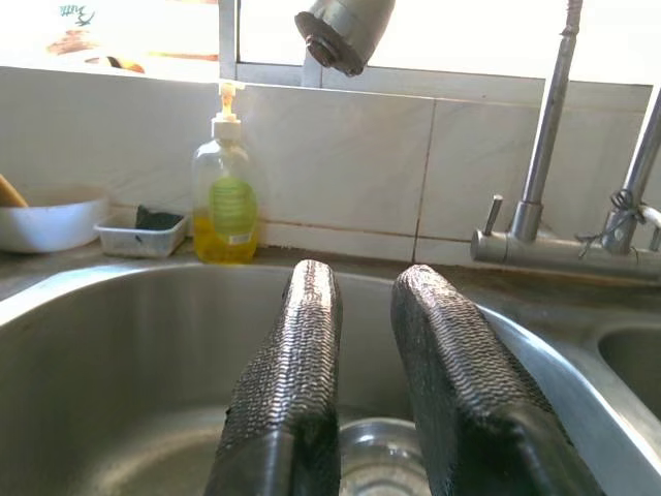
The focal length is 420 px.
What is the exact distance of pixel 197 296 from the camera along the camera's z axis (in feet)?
1.51

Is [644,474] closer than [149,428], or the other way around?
[644,474]

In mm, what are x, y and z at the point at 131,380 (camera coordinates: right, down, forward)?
(-207, 143, 432)

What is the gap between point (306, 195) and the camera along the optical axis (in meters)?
0.51

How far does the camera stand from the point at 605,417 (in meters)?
0.28

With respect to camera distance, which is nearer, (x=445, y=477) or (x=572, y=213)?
(x=445, y=477)

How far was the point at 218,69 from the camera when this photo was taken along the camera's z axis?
56.1 cm

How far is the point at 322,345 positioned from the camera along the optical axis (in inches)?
2.59

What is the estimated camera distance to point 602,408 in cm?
28.4

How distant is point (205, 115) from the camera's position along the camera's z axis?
19.22 inches

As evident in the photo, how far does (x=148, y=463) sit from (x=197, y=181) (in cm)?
30.1

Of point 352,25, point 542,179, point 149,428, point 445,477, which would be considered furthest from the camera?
point 149,428

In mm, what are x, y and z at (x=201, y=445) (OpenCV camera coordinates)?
(-144, 226, 464)

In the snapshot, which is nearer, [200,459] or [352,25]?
[352,25]

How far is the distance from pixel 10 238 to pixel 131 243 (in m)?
0.12

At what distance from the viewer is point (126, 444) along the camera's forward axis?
432 mm

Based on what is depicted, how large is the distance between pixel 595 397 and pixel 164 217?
0.47 metres

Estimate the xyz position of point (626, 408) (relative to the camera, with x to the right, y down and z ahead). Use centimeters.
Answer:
(19.8, 11.1, 28.0)

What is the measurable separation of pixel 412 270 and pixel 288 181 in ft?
1.37

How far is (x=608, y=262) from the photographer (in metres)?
0.38

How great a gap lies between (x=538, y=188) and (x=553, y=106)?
0.07 m

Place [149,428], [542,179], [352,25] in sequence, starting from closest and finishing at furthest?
[352,25], [542,179], [149,428]

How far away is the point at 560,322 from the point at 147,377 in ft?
1.38
